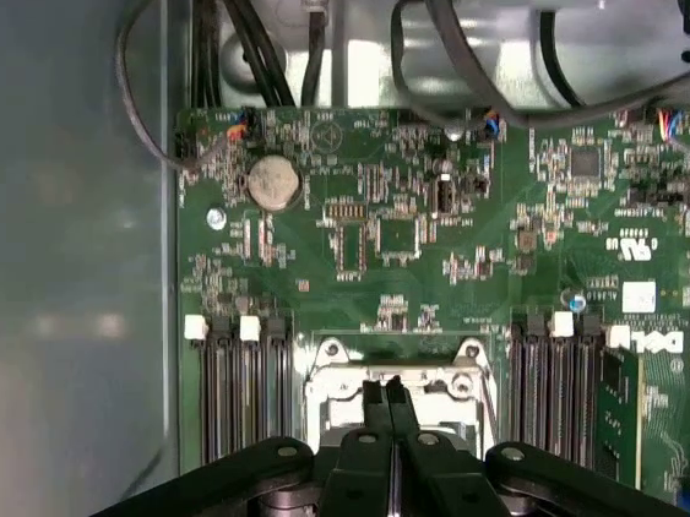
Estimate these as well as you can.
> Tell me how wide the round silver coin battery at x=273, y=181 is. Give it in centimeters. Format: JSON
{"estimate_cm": 2.1}
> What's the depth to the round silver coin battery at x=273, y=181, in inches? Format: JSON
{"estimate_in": 7.4}
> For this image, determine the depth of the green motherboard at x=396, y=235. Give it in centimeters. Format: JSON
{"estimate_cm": 19.2}
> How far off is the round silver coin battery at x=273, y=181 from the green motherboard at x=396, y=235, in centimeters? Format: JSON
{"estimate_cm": 5.2}
